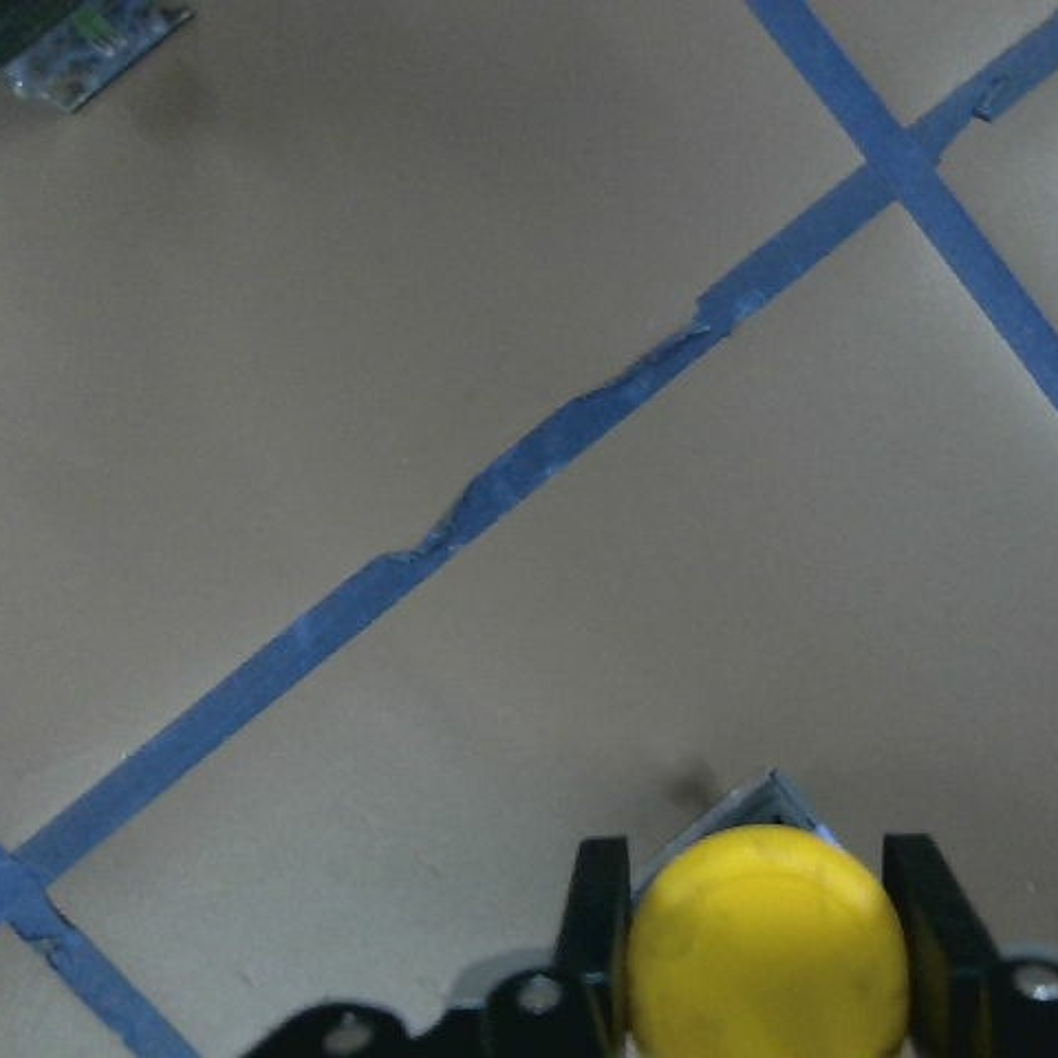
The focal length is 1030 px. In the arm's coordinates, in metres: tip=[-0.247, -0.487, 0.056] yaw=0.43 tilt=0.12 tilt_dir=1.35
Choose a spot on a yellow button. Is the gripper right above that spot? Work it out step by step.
Yellow button: at (763, 970)
Spot straight below the gripper: (754, 898)
Error right in the picture: about -0.003 m
Error up in the picture: about 0.001 m
Picture right, in the arm's axes = (cos(yaw), sin(yaw)) = (cos(0.43), sin(0.43)) = (0.909, 0.417)
Picture up, in the arm's axes = (-sin(yaw), cos(yaw)) = (-0.417, 0.909)
Move = error right * picture right + error up * picture up = -0.003 * (0.909, 0.417) + 0.001 * (-0.417, 0.909) = (-0.003, 0.000) m
New position = tip + move = (-0.247, -0.487) + (-0.003, 0.000) = (-0.250, -0.487) m
Distance to move = sqrt((-0.003)^2 + 0.000^2) = 0.003 m
Lined up (within 0.02 m)? 0.003 < 0.02, so yes
